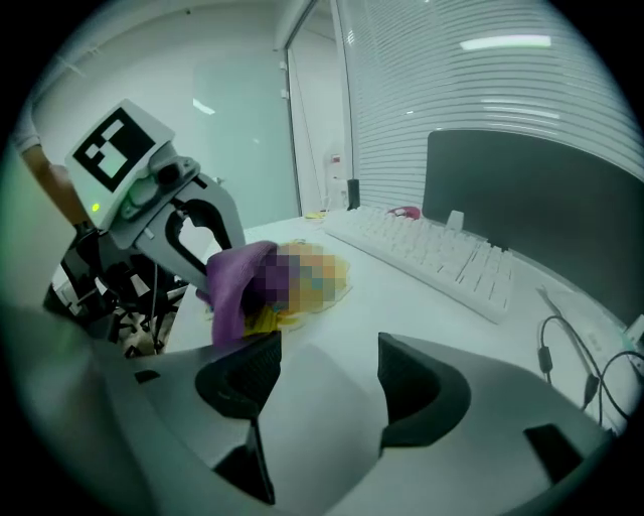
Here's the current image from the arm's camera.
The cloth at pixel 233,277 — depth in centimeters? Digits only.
9.4

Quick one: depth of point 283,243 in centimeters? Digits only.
32.8

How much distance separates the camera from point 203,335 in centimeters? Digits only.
12.9

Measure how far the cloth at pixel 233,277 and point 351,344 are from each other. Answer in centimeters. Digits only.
10.8

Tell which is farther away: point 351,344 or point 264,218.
point 264,218

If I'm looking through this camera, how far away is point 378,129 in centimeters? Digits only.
46.2

